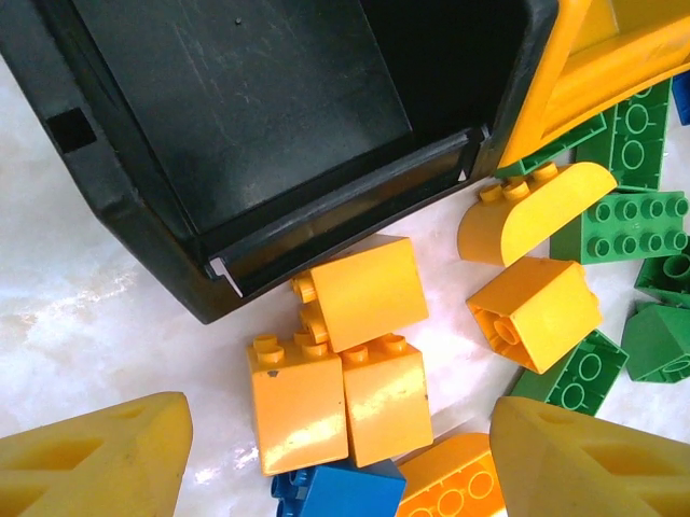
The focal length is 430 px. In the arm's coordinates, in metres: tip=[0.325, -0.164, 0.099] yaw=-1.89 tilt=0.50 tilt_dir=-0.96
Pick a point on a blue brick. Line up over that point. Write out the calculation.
Blue brick: pixel (339, 489)
Where the gripper would land: (287, 346)
Gap right in the picture: about 0.018 m
Gap up in the picture: about -0.053 m
Picture right, in the arm's axes = (cos(yaw), sin(yaw)) = (cos(-1.89), sin(-1.89)) = (-0.314, -0.949)
Picture up, in the arm's axes = (-sin(yaw), cos(yaw)) = (0.949, -0.314)
Move = gap right * picture right + gap up * picture up = 0.018 * (-0.314, -0.949) + (-0.053) * (0.949, -0.314) = (-0.056, 0.000) m
Goal = tip + move = (0.325, -0.164) + (-0.056, 0.000) = (0.269, -0.164) m
Length of the move = sqrt((-0.056)^2 + 0.000^2) = 0.056 m
Lined up to begin with (within 0.02 m)? 0.056 >= 0.02, so no
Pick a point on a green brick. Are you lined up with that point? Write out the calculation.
Green brick: pixel (629, 226)
Where the gripper would land: (287, 346)
Gap right in the picture: about 0.162 m
Gap up in the picture: about 0.045 m
Picture right, in the arm's axes = (cos(yaw), sin(yaw)) = (cos(-1.89), sin(-1.89)) = (-0.314, -0.949)
Picture up, in the arm's axes = (-sin(yaw), cos(yaw)) = (0.949, -0.314)
Move = gap right * picture right + gap up * picture up = 0.162 * (-0.314, -0.949) + 0.045 * (0.949, -0.314) = (-0.008, -0.168) m
Goal = tip + move = (0.325, -0.164) + (-0.008, -0.168) = (0.317, -0.332) m
Length of the move = sqrt((-0.008)^2 + (-0.168)^2) = 0.168 m
Lined up (within 0.02 m)? 0.168 >= 0.02, so no
